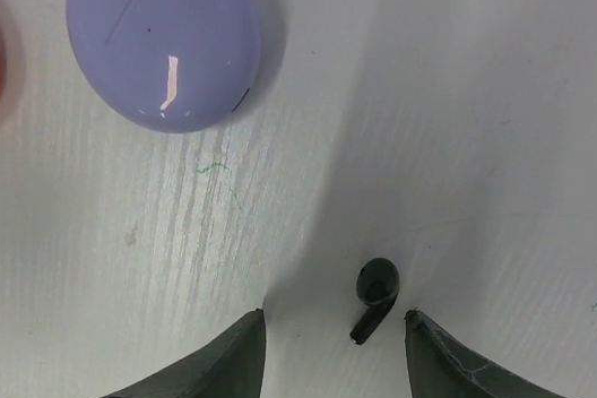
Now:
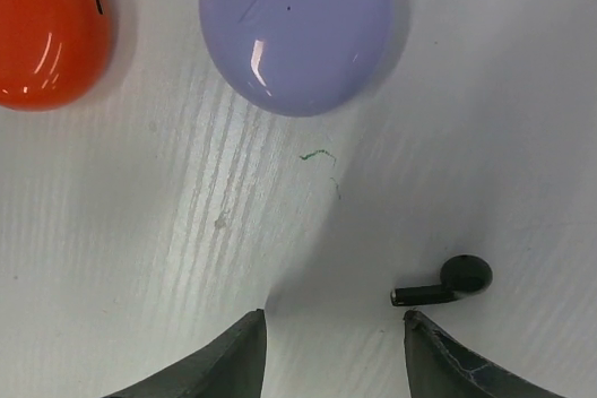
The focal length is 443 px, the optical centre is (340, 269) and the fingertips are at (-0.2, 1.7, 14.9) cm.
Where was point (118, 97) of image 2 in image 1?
[15, 123]
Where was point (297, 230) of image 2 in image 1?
[203, 242]
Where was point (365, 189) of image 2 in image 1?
[263, 198]
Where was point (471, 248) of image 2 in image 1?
[380, 251]
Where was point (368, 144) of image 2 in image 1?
[261, 153]
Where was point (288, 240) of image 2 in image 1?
[196, 253]
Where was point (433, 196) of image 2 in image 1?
[333, 201]
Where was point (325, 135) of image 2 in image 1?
[218, 147]
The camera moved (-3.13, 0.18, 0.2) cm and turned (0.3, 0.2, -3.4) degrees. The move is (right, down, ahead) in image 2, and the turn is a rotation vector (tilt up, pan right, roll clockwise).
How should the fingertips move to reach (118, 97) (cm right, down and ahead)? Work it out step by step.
Match in image 1: (15, 123)
Lens distortion: small
Corrected for the turn = (15, 123) rotated by (-0.3, -0.2, 3.4) degrees = (22, 106)
Parallax in x = 22 - 118 = -96 px
Pixels from centre = 22 - 340 = -318 px
Depth = (focal length · move right - pixels from centre · move ahead) / parallax = (443 · (-3.13) - (-318) · 0.2) / (-96) = (-1386.59 - (-63.6)) / (-96) = -1322.99 / (-96) = 13.8 cm
Right of the camera ≈ -7.0 cm
Down from the camera ≈ -5.5 cm
Offset = (right, down, depth) - fingertips = (-7.0, -5.5, 13.8) - (-0.2, 1.7, 14.9) = (-6.8, -7.2, -1.1) cm
Between the fingers? no
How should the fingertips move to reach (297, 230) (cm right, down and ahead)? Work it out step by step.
Match in image 1: (203, 242)
Lens distortion: small
Corrected for the turn = (203, 242) rotated by (-0.3, -0.2, 3.4) degrees = (203, 236)
Parallax in x = 203 - 297 = -94 px
Pixels from centre = 203 - 340 = -137 px
Depth = (focal length · move right - pixels from centre · move ahead) / parallax = (443 · (-3.13) - (-137) · 0.2) / (-94) = (-1386.59 - (-27.4)) / (-94) = -1359.19 / (-94) = 14.5 cm
Right of the camera = (x - centre x) · depth / focal length = (297 - 340) · 14.5 / 443 = -1.4 cm
Down from the camera = (y - centre y) · depth / focal length = (230 - 269) · 14.5 / 443 = -1.3 cm
Offset = (right, down, depth) - fingertips = (-1.4, -1.3, 14.5) - (-0.2, 1.7, 14.9) = (-1.2, -3.0, -0.4) cm
Between the fingers? no
